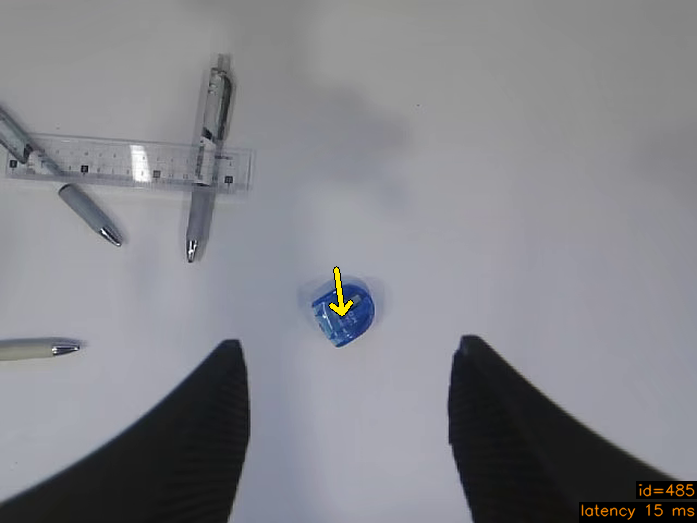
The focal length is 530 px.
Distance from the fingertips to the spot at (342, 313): 24 centimeters.
